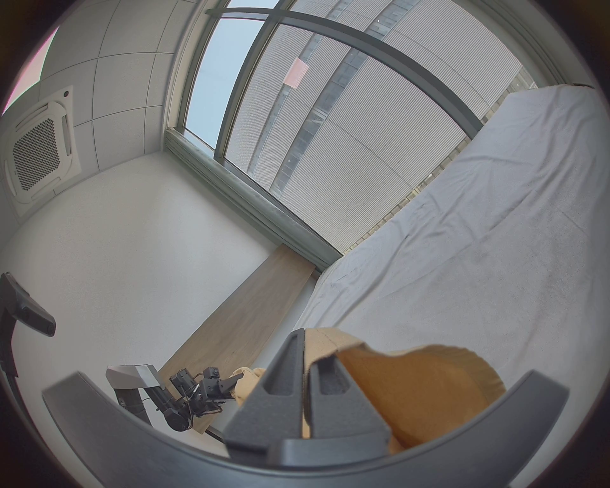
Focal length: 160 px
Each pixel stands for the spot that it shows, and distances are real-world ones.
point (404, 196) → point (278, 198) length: 106.1cm
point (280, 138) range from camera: 118.4cm
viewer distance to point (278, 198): 150.4cm
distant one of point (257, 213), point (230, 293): point (257, 213)
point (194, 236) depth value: 121.8cm
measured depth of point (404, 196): 99.6cm
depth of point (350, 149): 101.6cm
